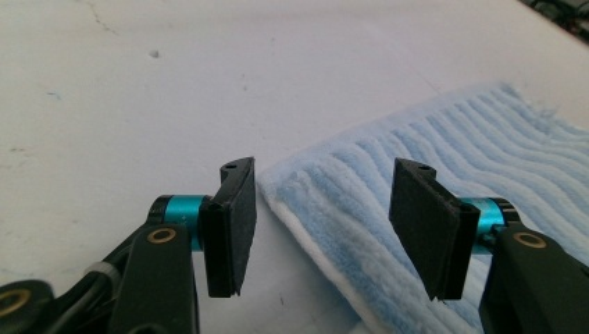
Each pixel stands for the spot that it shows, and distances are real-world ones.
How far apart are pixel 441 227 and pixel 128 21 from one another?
219 millimetres

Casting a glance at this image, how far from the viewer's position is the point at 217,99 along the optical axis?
174mm

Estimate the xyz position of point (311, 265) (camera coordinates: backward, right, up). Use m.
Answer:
(-0.130, 0.007, -0.042)

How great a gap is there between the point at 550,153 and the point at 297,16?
228mm

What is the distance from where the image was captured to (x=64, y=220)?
0.116 meters

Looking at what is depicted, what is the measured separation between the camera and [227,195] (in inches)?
2.96

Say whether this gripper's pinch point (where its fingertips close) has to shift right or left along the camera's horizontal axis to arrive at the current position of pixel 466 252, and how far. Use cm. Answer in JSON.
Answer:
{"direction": "right", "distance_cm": 3.0}

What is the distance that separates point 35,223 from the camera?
0.113 m

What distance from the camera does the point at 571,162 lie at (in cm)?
22.8

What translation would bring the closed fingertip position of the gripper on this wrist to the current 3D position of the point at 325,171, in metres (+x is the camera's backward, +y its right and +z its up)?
(-0.042, 0.006, 0.005)

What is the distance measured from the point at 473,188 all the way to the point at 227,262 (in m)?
0.167

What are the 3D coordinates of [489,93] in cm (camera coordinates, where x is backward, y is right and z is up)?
(-26.0, 16.9, 6.3)

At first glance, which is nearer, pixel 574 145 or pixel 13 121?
pixel 13 121

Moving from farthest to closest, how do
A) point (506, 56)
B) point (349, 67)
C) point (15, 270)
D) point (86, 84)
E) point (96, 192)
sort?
point (506, 56) → point (349, 67) → point (86, 84) → point (96, 192) → point (15, 270)

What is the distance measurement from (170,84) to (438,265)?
0.162 meters

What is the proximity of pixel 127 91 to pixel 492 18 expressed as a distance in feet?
1.399

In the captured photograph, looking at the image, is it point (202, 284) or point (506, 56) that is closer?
point (202, 284)

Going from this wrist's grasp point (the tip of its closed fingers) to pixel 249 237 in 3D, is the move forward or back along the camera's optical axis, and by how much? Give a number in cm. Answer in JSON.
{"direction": "back", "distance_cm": 2.4}

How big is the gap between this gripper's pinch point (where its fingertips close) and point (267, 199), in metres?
0.037

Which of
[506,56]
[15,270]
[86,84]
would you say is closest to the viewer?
[15,270]

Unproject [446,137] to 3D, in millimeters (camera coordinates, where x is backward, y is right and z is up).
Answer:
(-208, 105, 21)

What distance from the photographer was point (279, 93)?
0.191 metres

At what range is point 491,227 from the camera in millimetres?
74

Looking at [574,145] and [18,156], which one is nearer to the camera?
[18,156]

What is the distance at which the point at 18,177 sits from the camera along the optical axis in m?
0.121

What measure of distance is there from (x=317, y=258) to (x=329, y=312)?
0.022 m

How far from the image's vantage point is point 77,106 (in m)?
0.148
